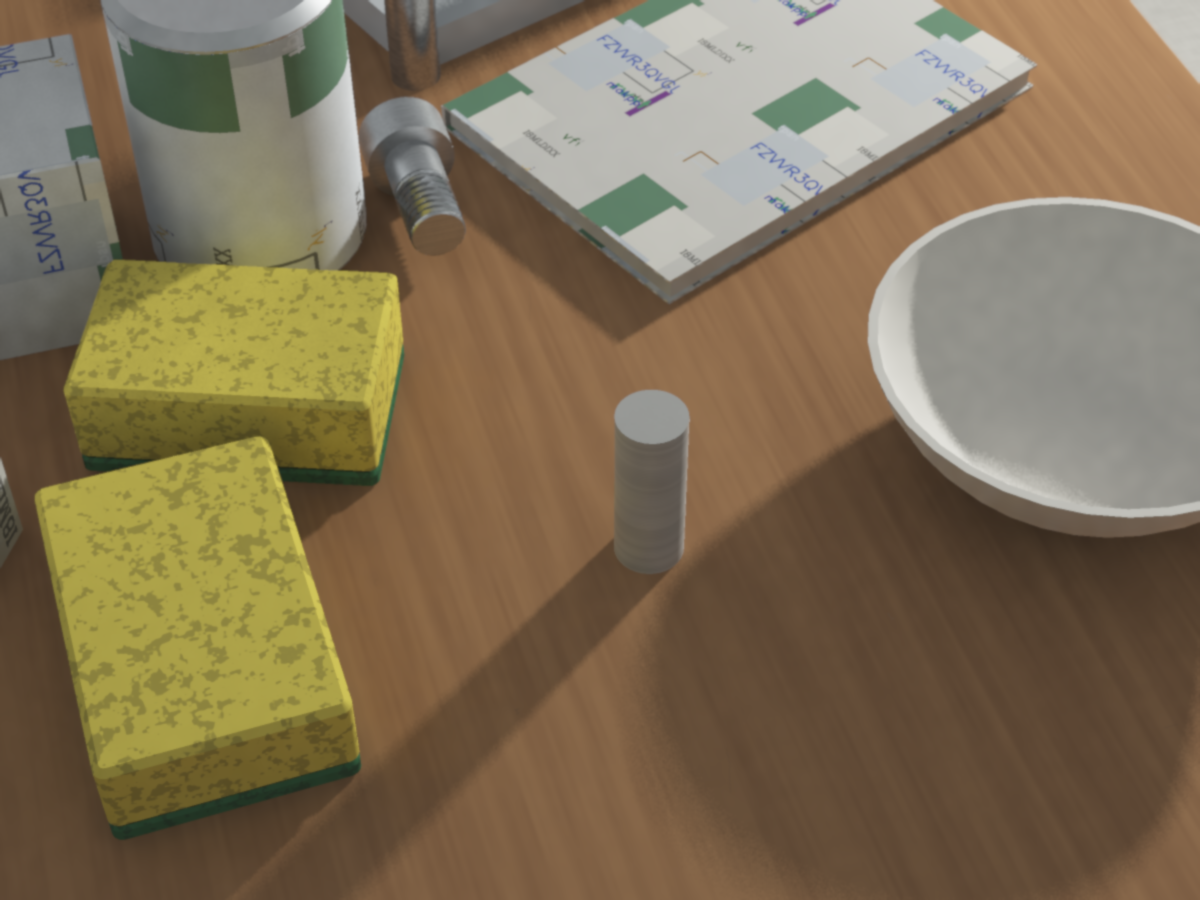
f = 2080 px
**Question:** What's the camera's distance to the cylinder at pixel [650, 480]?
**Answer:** About 59.1 centimeters.

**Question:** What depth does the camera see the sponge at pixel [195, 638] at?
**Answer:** About 56.6 centimeters.

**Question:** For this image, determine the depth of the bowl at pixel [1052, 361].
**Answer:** About 67.7 centimeters.

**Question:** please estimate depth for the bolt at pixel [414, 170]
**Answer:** About 71.1 centimeters.

